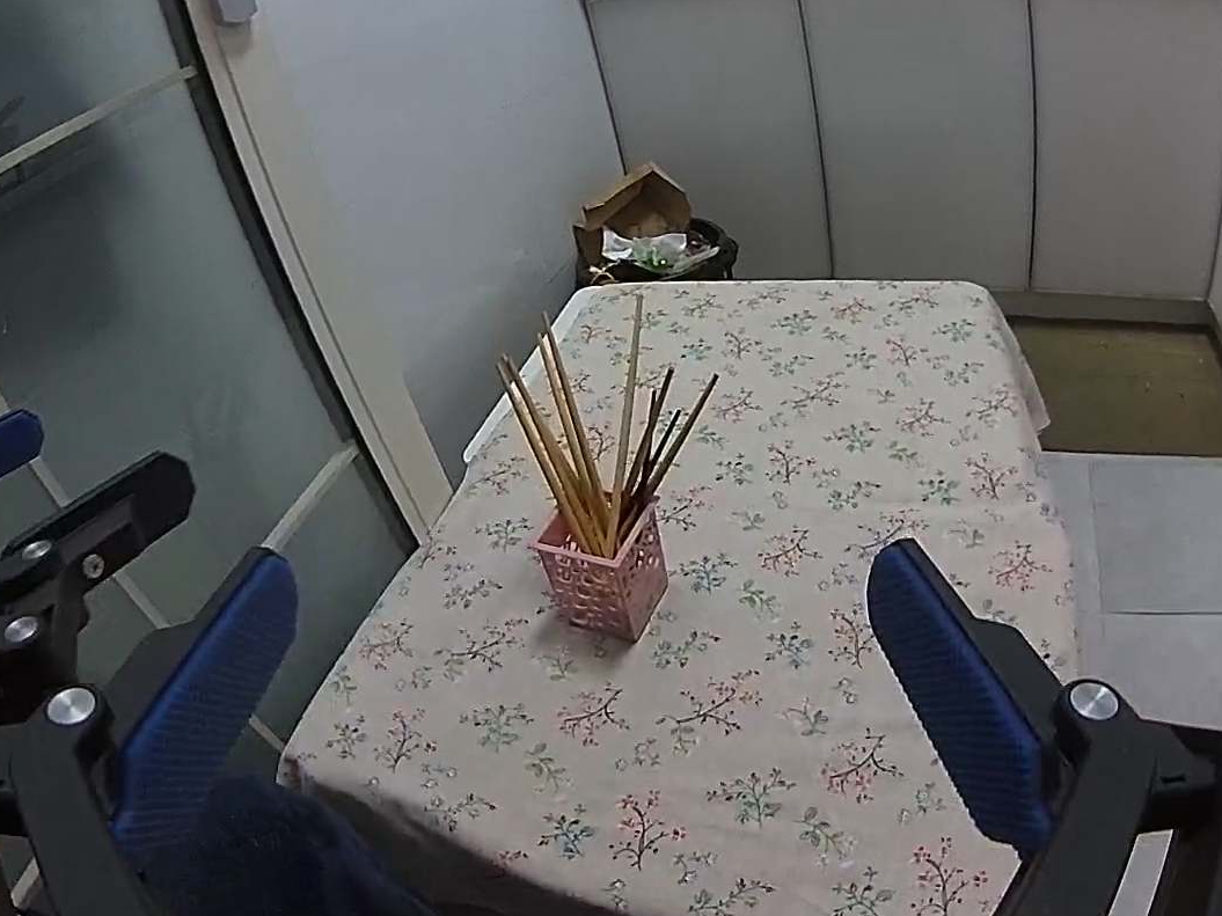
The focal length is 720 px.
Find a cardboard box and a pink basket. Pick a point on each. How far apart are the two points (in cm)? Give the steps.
Cardboard box: pixel (644, 204), depth ≈ 128.7 cm
Pink basket: pixel (612, 595), depth ≈ 52.5 cm
Offset across the image ≈ 47.2 cm
Depth offset = 128.7 - 52.5 = 76.2 cm
Straight-line distance = √(offset across the image² + depth offset²) = √(47.2² + 76.2²) = 89.6 cm
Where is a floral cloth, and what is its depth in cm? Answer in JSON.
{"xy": [734, 778], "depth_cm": 42.1}
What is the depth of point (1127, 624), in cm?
68.0
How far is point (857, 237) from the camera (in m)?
1.291
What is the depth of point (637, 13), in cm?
121.5
